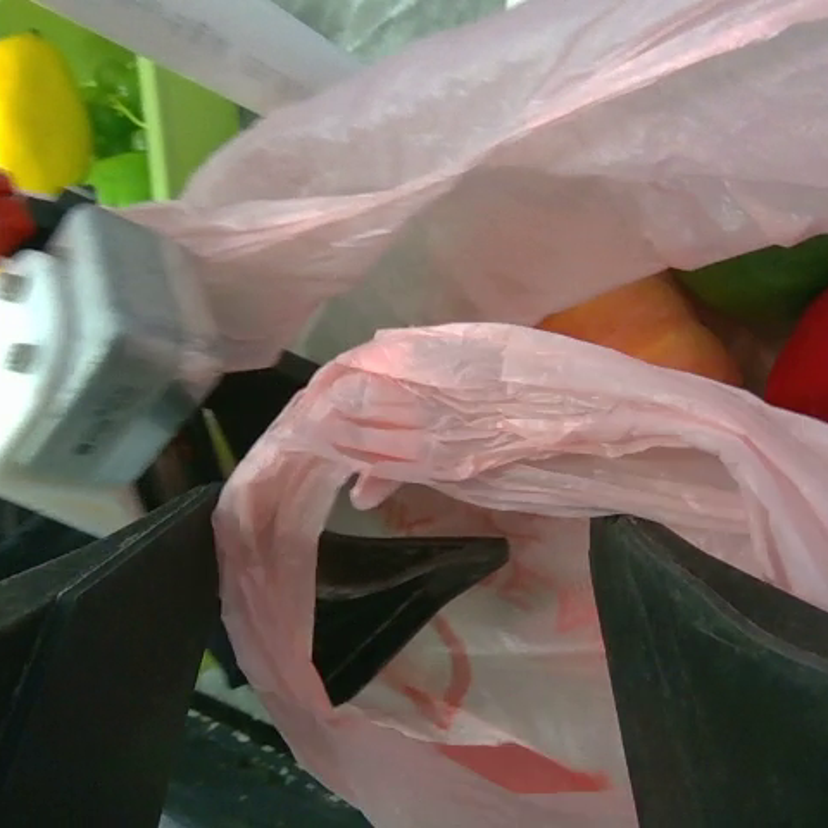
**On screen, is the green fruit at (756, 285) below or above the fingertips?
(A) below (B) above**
(B) above

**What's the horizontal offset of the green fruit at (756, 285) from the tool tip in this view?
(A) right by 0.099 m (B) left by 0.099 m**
(A) right by 0.099 m

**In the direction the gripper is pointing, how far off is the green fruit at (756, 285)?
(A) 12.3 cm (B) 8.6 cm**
(B) 8.6 cm

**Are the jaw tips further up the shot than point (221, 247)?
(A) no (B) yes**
(A) no

